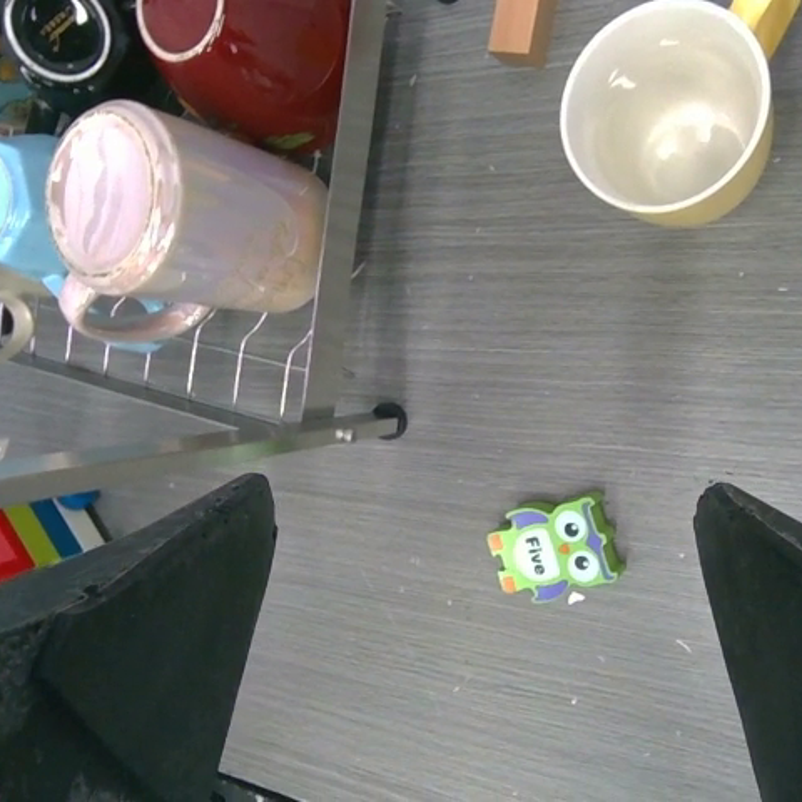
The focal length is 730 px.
Prompt: To tow the small wooden block at pixel (513, 40) farther from the yellow mug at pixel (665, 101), which way should the robot drag it, left or right?
Response: left

Prompt: Suppose the small wooden block at pixel (513, 40) gets packed so it sits right over the yellow mug. In the photo, does the small wooden block at pixel (513, 40) move left or right?
Response: right

Prompt: Would the test x > width / 2 evaluate to true for the green owl toy?
Response: yes

Prompt: With pixel columns counted from the left edge, is the green owl toy's column minus the centre column negative or positive?
Response: positive

